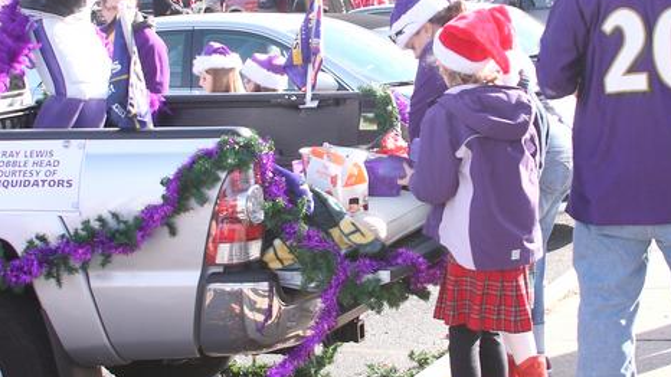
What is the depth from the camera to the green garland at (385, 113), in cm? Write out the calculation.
Edge pixels: (382, 87), (382, 134)
Real span across the line of sight ≈ 22.5 cm
Apparent span = 134 − 87 = 47 px
Focal length ≈ 1370 px
Distance = focal length × real span ÷ apparent span = 1370 × 22.5 ÷ 47 = 655.9 cm
